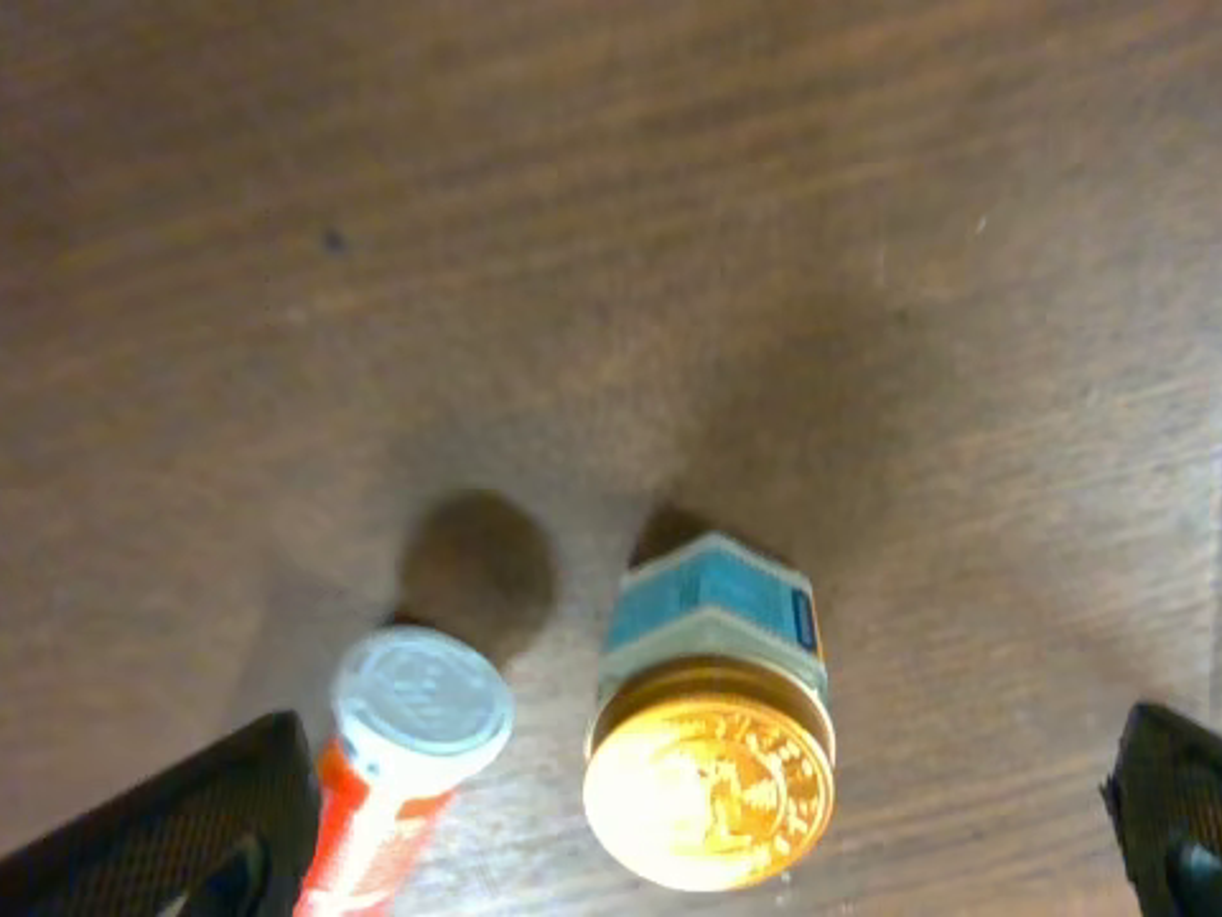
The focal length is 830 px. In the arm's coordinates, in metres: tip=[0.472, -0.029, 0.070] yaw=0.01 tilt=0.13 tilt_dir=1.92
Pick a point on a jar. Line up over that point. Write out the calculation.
Jar: pixel (711, 729)
Spot straight below the gripper: (736, 501)
Gap right in the image: about -0.002 m
Gap up in the image: about -0.018 m
Image right, in the arm's axes = (cos(yaw), sin(yaw)) = (cos(0.01), sin(0.01)) = (1.000, 0.010)
Image up, in the arm's axes = (-sin(yaw), cos(yaw)) = (-0.010, 1.000)
Move = gap right * image right + gap up * image up = -0.002 * (1.000, 0.010) + (-0.018) * (-0.010, 1.000) = (-0.002, -0.018) m
New position = tip + move = (0.472, -0.029) + (-0.002, -0.018) = (0.470, -0.047) m
Length of the move = sqrt((-0.002)^2 + (-0.018)^2) = 0.018 m
Lined up already (within 0.02 m)? 0.018 < 0.02, so yes
